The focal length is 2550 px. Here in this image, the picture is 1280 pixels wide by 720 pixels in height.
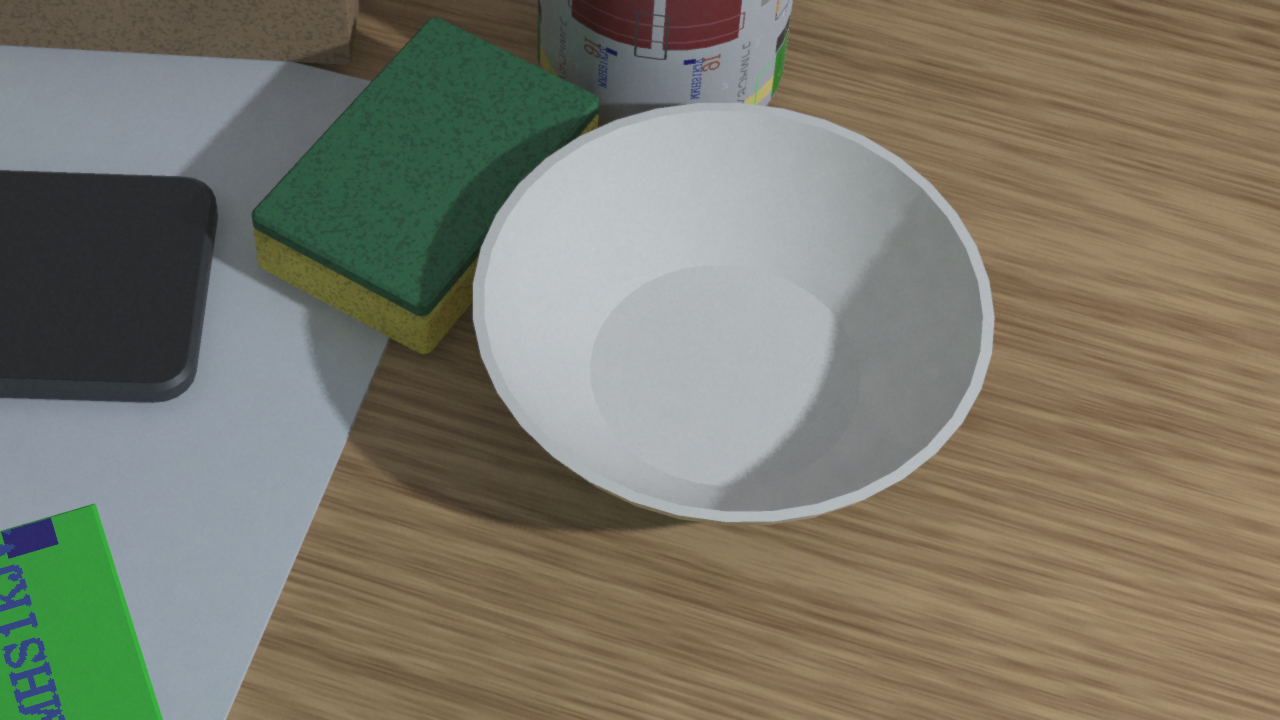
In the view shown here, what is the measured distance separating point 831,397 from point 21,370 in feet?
0.712

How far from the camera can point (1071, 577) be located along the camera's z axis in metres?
0.667

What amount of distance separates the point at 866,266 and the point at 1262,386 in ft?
0.375

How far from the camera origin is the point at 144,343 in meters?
0.685

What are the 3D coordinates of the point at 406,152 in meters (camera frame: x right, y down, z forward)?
(-0.065, -0.058, 0.707)

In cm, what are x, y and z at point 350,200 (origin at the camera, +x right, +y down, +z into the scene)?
(-7.9, -4.4, 69.6)

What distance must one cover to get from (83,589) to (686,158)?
30.3cm

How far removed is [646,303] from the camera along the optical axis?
708mm

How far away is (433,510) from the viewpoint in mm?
671

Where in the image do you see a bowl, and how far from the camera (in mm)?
(733, 313), 707 mm

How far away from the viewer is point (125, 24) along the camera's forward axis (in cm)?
74.5

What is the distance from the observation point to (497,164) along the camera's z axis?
0.706 metres

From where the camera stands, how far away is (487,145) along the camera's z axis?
2.328ft

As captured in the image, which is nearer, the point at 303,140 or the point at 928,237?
the point at 928,237

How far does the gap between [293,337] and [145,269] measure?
45 mm

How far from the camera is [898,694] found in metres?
0.645

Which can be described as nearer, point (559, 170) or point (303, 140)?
point (559, 170)
